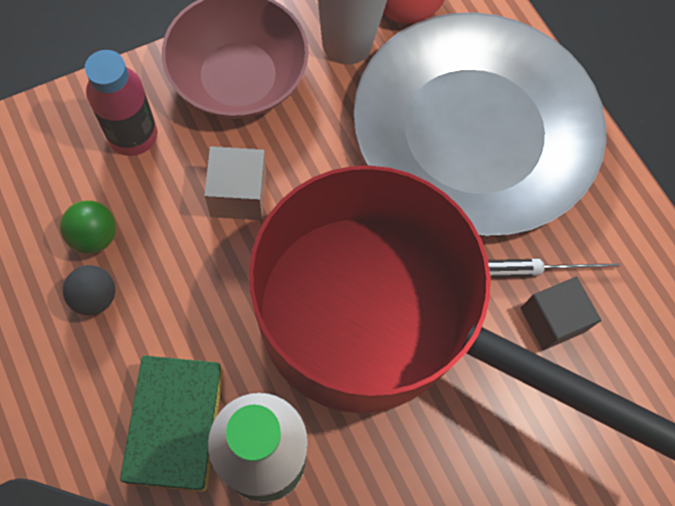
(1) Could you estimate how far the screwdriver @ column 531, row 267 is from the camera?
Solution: 63.5 cm
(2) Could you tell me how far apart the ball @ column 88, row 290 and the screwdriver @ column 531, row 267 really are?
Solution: 35.3 cm
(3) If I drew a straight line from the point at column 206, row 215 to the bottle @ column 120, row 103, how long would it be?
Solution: 11.6 cm
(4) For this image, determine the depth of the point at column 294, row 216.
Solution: 59.6 cm
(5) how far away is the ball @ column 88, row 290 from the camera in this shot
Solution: 58.5 cm
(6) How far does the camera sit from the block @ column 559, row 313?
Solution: 59.6 cm
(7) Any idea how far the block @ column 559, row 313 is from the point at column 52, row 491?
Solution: 40.2 cm
